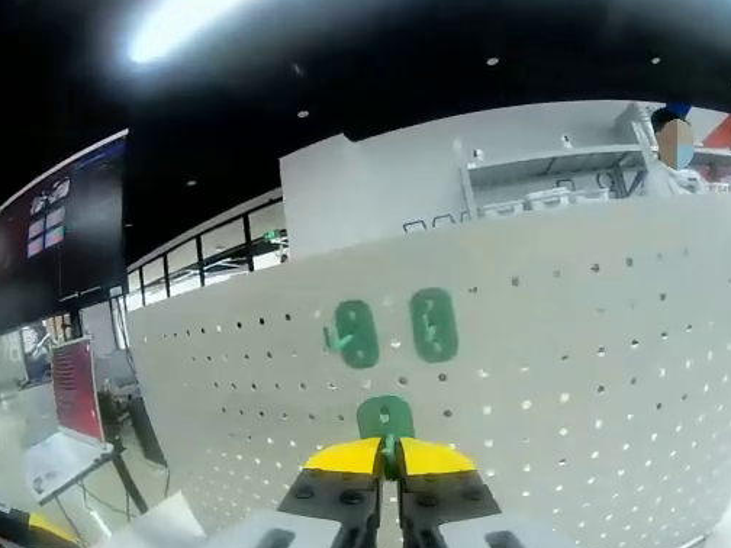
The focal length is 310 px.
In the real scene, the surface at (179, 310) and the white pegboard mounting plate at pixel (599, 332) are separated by 0.35 m, point to point.
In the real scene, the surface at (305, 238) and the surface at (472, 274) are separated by 2.82 m, point to point.
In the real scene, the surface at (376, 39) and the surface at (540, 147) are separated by 1.66 m, point to point.
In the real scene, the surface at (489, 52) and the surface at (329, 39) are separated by 1.18 m, point to point.
